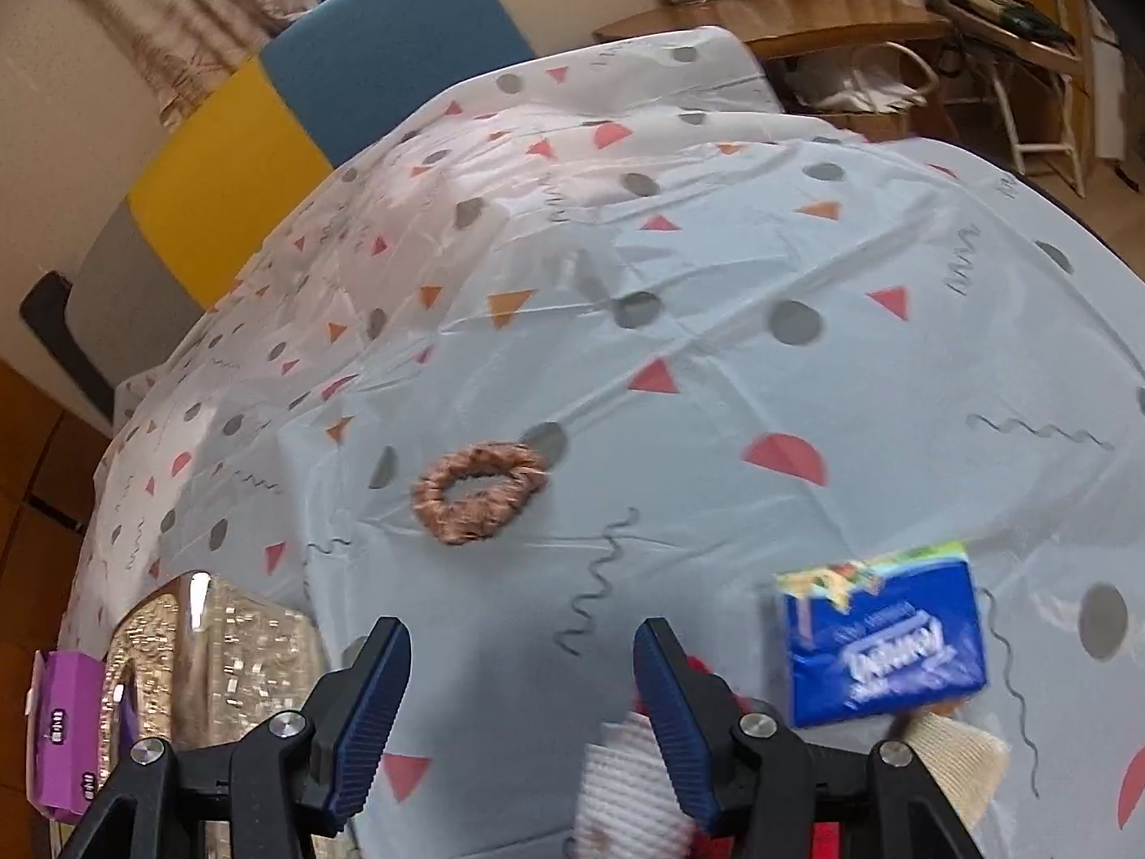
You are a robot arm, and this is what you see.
Q: Would a 0.16 m slot accommodate the brown scrunchie widthwise? Yes or no?
A: yes
Q: Which is more close to camera, the white ribbed cloth or the dotted tablecloth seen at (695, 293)?
A: the white ribbed cloth
Q: Kindly provide the distance between the brown scrunchie seen at (480, 491) and the dotted tablecloth.
A: 0.169 m
Q: Judging from the image, how far is the white ribbed cloth seen at (630, 828) from the blue tissue pack seen at (885, 646)?
A: 0.098 m
Q: Say the depth of the brown scrunchie.
A: 0.261 m
